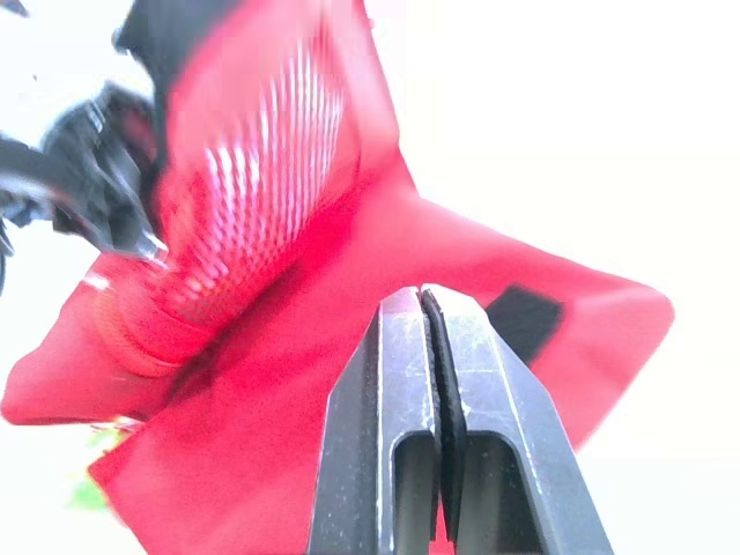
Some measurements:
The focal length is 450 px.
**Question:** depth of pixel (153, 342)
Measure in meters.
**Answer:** Approximately 0.178 meters.

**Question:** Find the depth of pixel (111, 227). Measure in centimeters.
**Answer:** About 15.8 centimeters.

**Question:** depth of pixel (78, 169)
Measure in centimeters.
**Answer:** It's about 16.1 centimeters away.

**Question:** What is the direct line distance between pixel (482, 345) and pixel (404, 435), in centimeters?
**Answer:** Roughly 2.1 centimeters in a straight line.

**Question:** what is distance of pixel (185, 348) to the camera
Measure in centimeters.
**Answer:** 18.8 centimeters.

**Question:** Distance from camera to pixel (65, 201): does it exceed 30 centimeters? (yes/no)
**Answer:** No.

